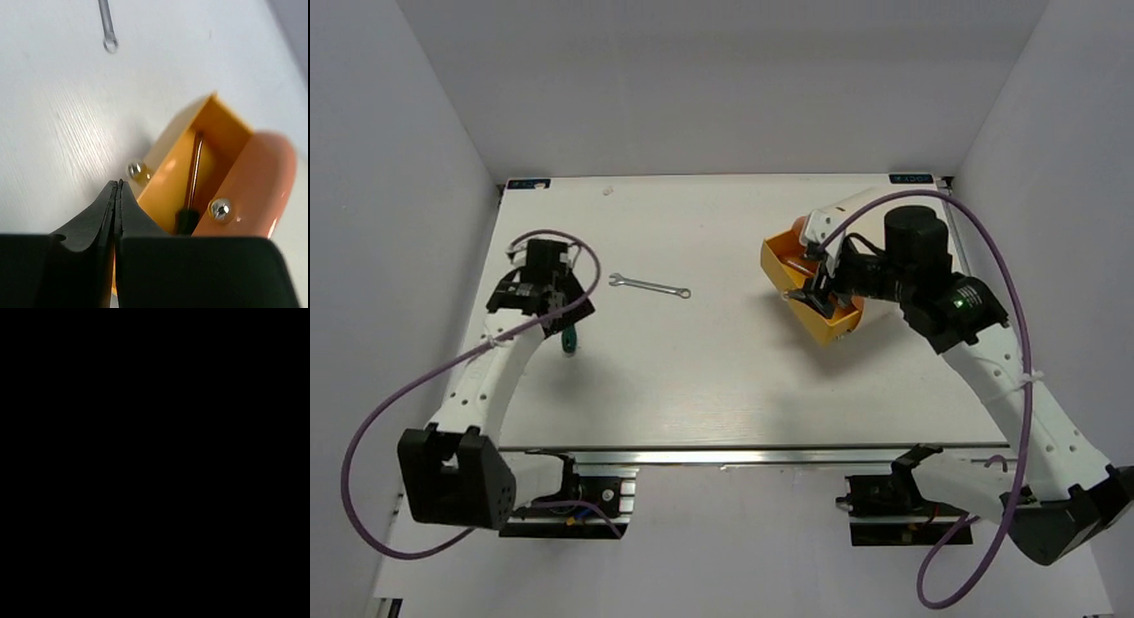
[request] Compute the distance between the fingertips and the orange drawer near (218,134).
a: 10 cm
b: 105 cm
c: 22 cm
d: 48 cm
[reply] c
